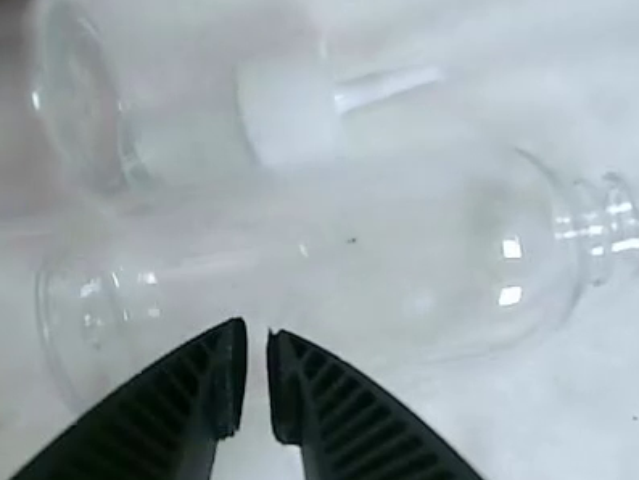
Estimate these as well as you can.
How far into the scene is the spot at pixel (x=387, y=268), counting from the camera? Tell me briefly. Roughly 155mm.
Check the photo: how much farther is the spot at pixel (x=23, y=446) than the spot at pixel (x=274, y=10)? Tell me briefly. Approximately 34mm.
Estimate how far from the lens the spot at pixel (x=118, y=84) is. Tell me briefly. 143mm, roughly.
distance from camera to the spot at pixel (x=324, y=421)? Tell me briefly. It's roughly 112mm from the lens.
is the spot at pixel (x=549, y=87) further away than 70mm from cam Yes.
